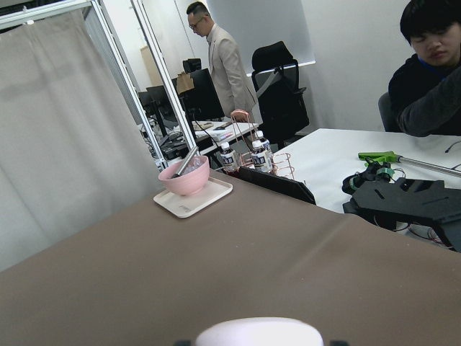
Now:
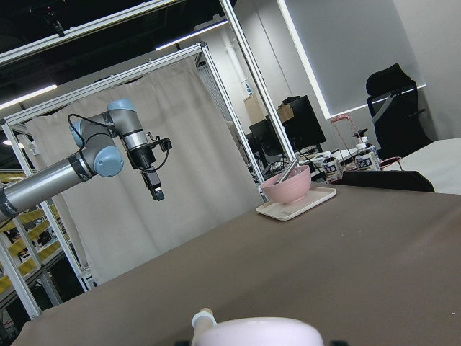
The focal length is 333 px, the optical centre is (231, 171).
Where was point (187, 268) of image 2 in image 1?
[80, 272]
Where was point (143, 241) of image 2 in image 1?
[24, 221]
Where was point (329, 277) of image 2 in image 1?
[225, 298]
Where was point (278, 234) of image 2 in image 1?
[177, 236]
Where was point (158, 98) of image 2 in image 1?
[37, 57]
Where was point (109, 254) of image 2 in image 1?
out of view
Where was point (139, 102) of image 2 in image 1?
[12, 60]
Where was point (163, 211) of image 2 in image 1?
[48, 188]
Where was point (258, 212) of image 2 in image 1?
[156, 202]
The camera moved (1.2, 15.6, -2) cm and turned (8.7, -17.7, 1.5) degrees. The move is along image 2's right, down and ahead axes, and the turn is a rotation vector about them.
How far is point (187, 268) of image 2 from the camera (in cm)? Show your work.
In image 1: (80, 272)
Lens distortion: small
Corrected for the turn = (80, 272) rotated by (-8.7, 17.7, -1.5) degrees = (190, 322)
Parallax in y = 322 − 268 = 54 px
Pixels from centre = 322 − 171 = 151 px
Depth = (focal length × move down − pixels from centre × move ahead) ÷ parallax = (333 × 15.6 − 151 × (-2)) ÷ 54 = (5194.8 − (-302)) ÷ 54 = 5496.8 ÷ 54 = 101.8 cm
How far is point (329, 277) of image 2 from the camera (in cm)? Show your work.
In image 1: (225, 298)
Lens distortion: small
Corrected for the turn = (225, 298) rotated by (-8.7, 17.7, -1.5) degrees = (339, 367)
Parallax in y = 367 − 277 = 90 px
Pixels from centre = 367 − 171 = 196 px
Depth = (focal length × move down − pixels from centre × move ahead) ÷ parallax = (333 × 15.6 − 196 × (-2)) ÷ 90 = (5194.8 − (-392)) ÷ 90 = 5586.8 ÷ 90 = 62.1 cm
